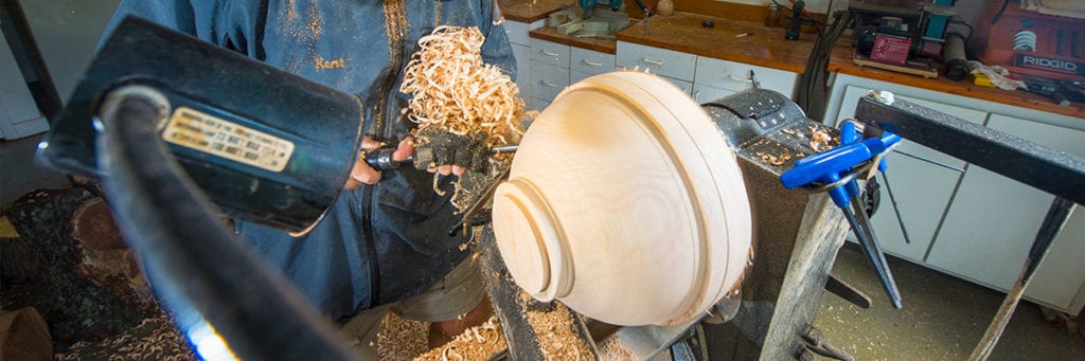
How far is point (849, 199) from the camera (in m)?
0.797
